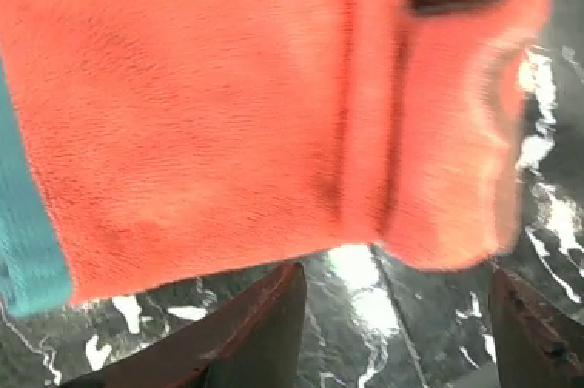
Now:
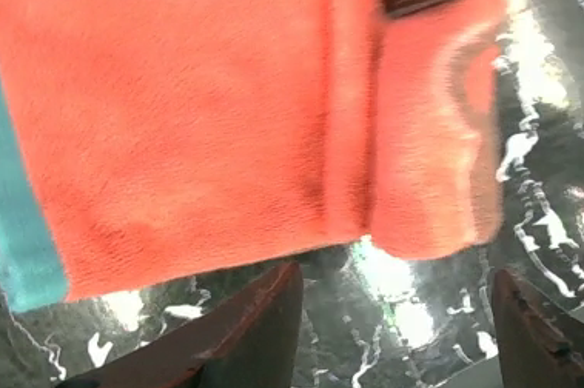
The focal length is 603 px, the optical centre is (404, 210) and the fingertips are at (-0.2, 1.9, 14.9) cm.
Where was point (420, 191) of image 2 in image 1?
[442, 198]
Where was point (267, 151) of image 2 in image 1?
[282, 150]
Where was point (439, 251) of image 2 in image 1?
[456, 259]
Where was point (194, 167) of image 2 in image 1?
[206, 164]
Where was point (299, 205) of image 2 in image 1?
[314, 207]
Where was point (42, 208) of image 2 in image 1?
[46, 205]
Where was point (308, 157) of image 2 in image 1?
[325, 157]
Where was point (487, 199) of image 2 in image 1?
[507, 207]
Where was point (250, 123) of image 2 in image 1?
[266, 120]
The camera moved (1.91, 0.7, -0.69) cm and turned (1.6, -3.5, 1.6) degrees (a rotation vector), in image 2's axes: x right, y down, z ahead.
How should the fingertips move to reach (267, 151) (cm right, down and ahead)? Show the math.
In image 1: (282, 150)
Lens distortion: small
Without the rotation = (282, 150) rotated by (-1.6, 3.5, -1.6) degrees = (319, 170)
Parallax in x = 319 − 267 = 52 px
Pixels from centre = 319 − 404 = -85 px
Depth = (focal length × move right − pixels from centre × move ahead) / parallax = (603 × 1.91 − (-85) × (-0.69)) / 52 = (1151.73 − 58.65) / 52 = 1093.08 / 52 = 21.0 cm
Right of the camera = (x − centre x) × depth / focal length = (267 − 404) × 21.0 / 603 = -4.8 cm
Down from the camera = (y − centre y) × depth / focal length = (151 − 210) × 21.0 / 603 = -2.1 cm
Offset = (right, down, depth) − fingertips = (-4.8, -2.1, 21.0) − (-0.2, 1.9, 14.9) = (-4.6, -4.0, 6.1) cm
Between the fingers? no
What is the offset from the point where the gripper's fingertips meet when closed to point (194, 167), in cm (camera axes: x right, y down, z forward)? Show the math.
In image 1: (206, 164)
Lens distortion: small
Without the rotation = (206, 164) rotated by (-1.6, 3.5, -1.6) degrees = (245, 187)
Parallax in x = 245 − 194 = 51 px
Pixels from centre = 245 − 404 = -159 px
Depth = (focal length × move right − pixels from centre × move ahead) / parallax = (603 × 1.91 − (-159) × (-0.69)) / 51 = (1151.73 − 109.71) / 51 = 1042.02 / 51 = 20.4 cm
Right of the camera = (x − centre x) × depth / focal length = (194 − 404) × 20.4 / 603 = -7.1 cm
Down from the camera = (y − centre y) × depth / focal length = (167 − 210) × 20.4 / 603 = -1.5 cm
Offset = (right, down, depth) − fingertips = (-7.1, -1.5, 20.4) − (-0.2, 1.9, 14.9) = (-6.9, -3.4, 5.5) cm
Between the fingers? no
